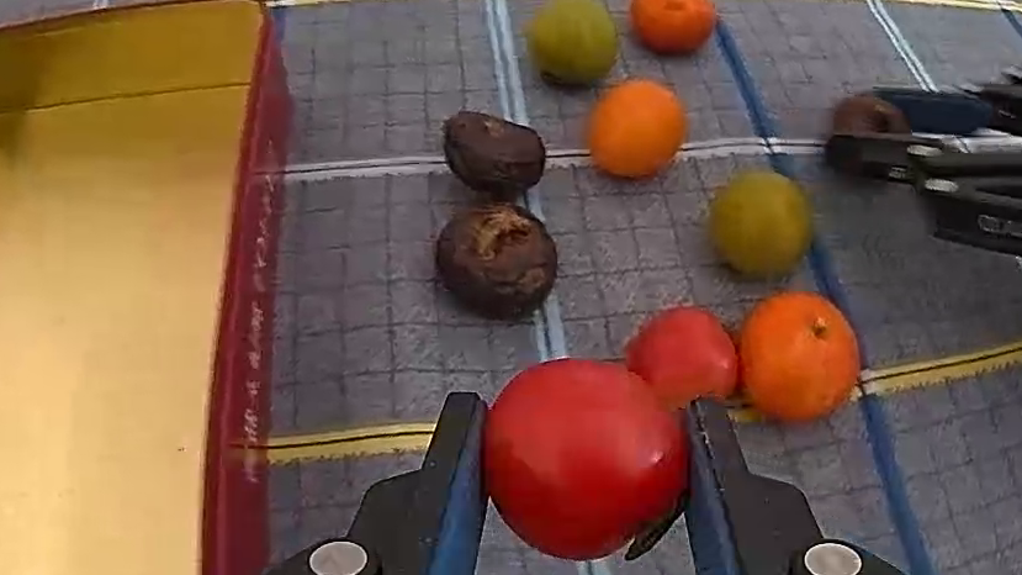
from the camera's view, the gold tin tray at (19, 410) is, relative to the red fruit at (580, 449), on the left.
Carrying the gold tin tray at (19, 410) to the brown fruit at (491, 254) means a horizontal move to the right in the frame.
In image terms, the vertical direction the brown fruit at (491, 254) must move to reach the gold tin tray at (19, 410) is down.
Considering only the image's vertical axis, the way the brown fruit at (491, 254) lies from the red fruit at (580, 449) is up.
